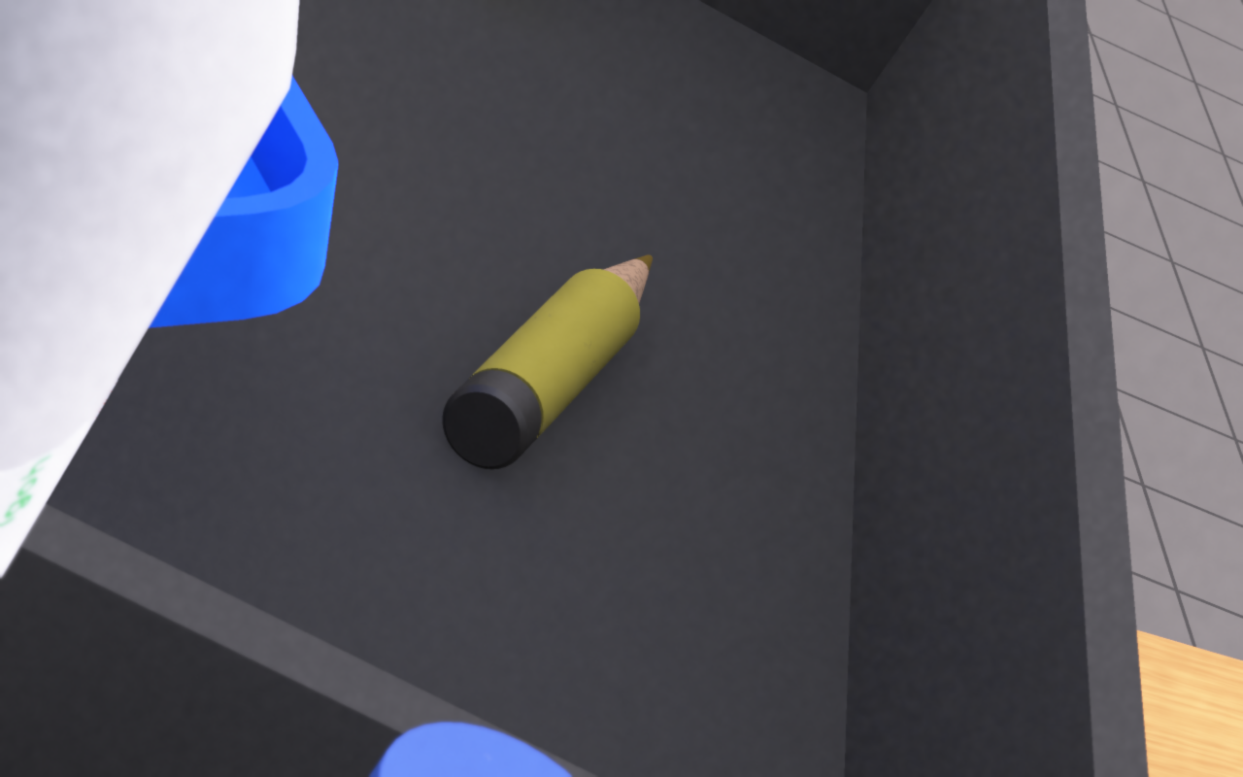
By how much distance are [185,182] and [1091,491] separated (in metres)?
0.305

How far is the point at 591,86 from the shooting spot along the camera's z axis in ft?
2.469

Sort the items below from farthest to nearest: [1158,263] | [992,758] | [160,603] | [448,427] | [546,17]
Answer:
1. [1158,263]
2. [546,17]
3. [448,427]
4. [992,758]
5. [160,603]

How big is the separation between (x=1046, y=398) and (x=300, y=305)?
0.439ft

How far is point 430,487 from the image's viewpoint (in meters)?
0.610

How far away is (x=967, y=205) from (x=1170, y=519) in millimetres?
91

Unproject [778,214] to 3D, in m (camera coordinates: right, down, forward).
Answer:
(0.034, -0.037, 0.753)

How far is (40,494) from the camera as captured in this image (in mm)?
322

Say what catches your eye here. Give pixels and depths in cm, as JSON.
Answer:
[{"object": "marker", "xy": [545, 364], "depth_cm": 62.8}]

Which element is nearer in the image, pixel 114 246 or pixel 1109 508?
pixel 114 246

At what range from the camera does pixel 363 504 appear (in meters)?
0.596

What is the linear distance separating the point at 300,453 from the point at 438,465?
0.096 ft

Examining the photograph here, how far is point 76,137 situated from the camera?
0.281 metres

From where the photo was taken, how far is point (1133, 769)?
51.8cm

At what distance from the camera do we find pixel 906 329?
2.305 feet

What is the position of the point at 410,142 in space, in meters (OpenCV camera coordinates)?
(-0.042, -0.049, 0.695)

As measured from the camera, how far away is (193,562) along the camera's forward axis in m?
0.561

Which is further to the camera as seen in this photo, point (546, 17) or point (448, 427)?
point (546, 17)
